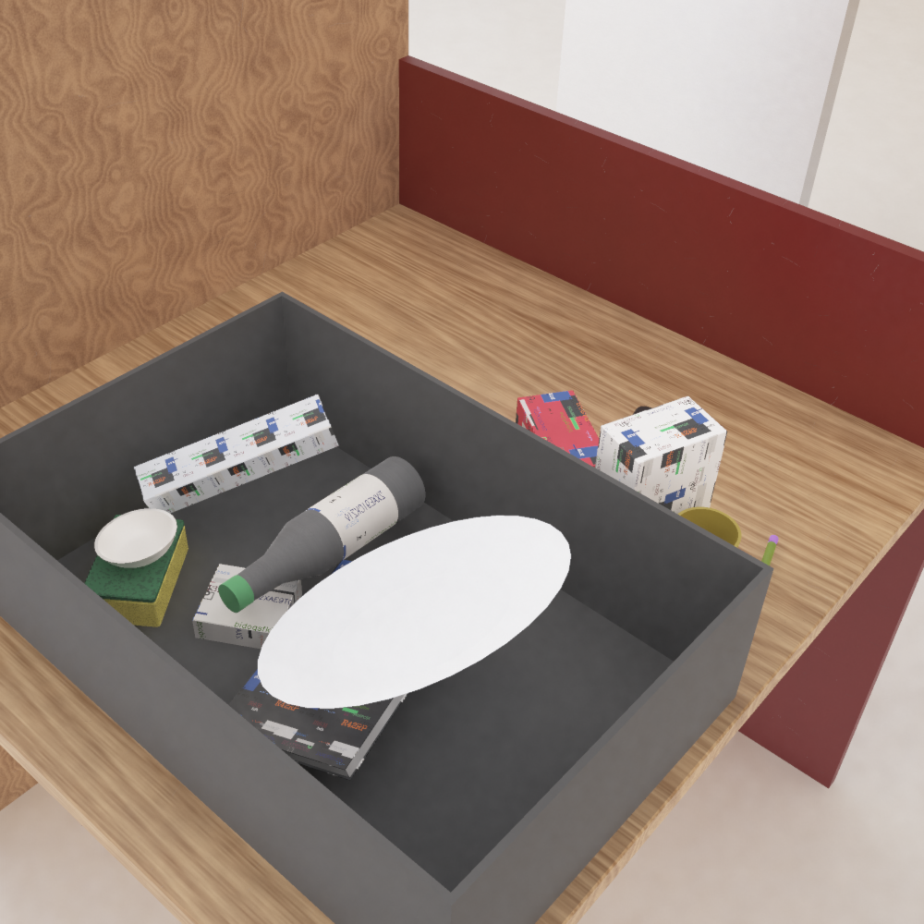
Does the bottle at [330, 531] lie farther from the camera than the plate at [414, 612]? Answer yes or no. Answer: Yes.
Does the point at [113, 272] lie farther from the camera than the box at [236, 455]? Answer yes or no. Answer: Yes.
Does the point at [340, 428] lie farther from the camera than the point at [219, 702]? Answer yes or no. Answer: Yes.
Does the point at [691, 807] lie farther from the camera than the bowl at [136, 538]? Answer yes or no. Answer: Yes.
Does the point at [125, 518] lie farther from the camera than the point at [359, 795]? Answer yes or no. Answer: Yes.
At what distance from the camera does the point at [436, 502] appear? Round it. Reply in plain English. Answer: The camera sees the point at [436, 502] at a depth of 1.24 meters.
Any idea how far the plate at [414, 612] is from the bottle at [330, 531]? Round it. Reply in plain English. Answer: In the real scene, the plate at [414, 612] and the bottle at [330, 531] are separated by 0.20 meters, point to point.
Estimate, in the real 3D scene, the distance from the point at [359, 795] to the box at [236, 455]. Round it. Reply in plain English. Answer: As the crow flies, the point at [359, 795] to the box at [236, 455] is 0.35 meters.
